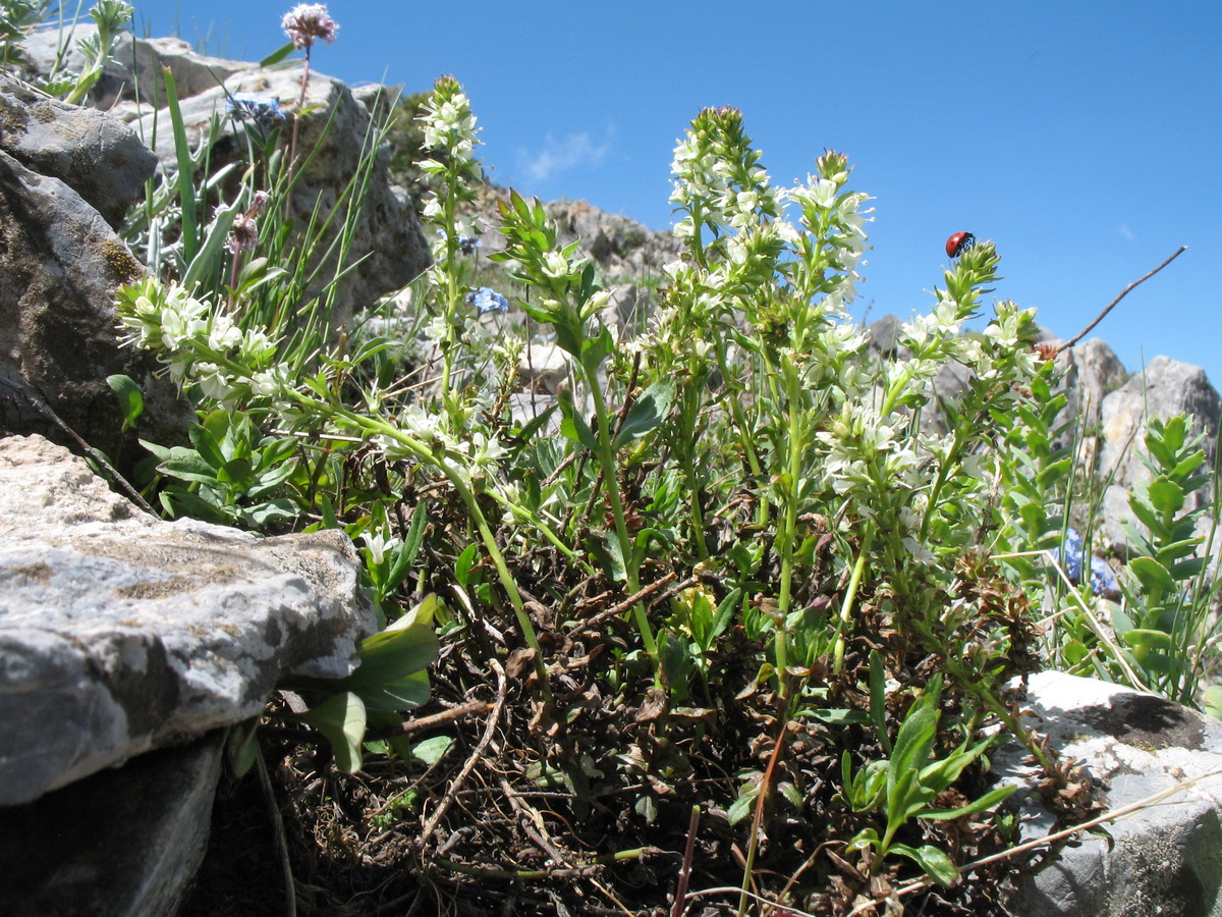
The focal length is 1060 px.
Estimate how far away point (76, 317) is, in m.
0.34
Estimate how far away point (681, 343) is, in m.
0.30
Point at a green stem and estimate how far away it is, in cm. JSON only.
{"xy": [789, 524], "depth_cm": 27.2}
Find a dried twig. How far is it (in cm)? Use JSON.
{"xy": [470, 759], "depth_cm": 24.7}
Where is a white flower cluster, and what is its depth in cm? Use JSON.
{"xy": [200, 342], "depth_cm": 26.4}
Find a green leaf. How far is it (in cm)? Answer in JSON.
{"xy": [182, 172], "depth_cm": 38.4}
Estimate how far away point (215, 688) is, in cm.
20.5
